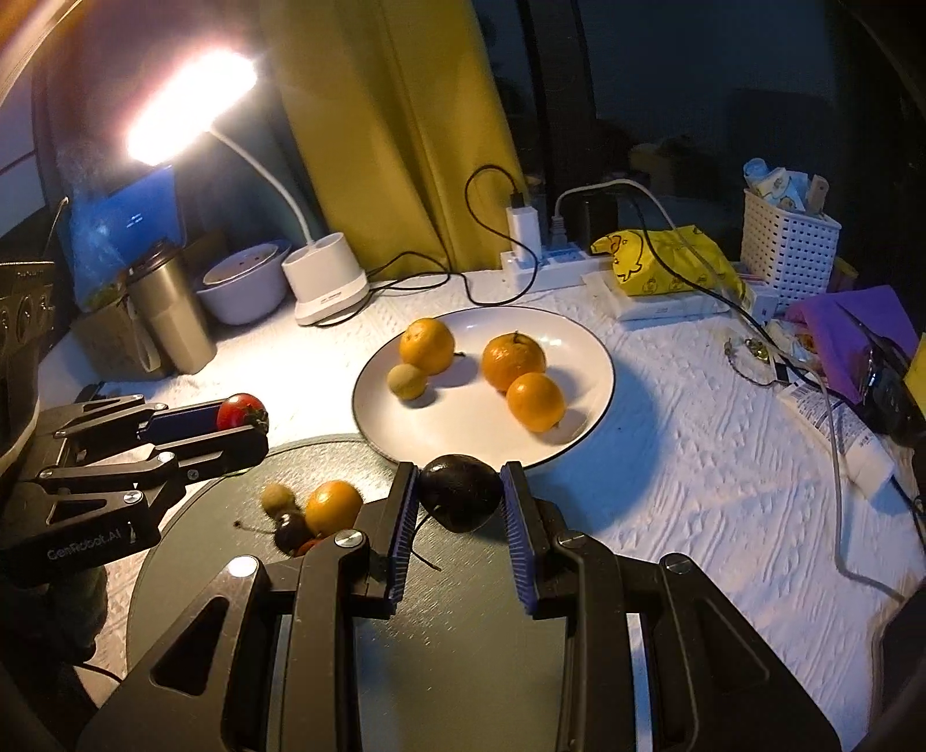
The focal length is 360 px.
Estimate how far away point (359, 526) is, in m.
0.085
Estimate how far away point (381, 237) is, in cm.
43.1
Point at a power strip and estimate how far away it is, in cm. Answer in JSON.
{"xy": [564, 267], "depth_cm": 35.9}
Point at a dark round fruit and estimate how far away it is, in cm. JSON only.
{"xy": [461, 491], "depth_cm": 10.9}
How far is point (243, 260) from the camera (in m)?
0.455
